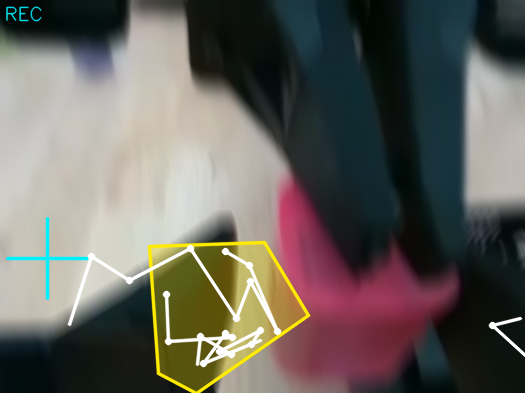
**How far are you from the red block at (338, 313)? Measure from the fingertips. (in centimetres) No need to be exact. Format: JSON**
{"value_cm": 4}

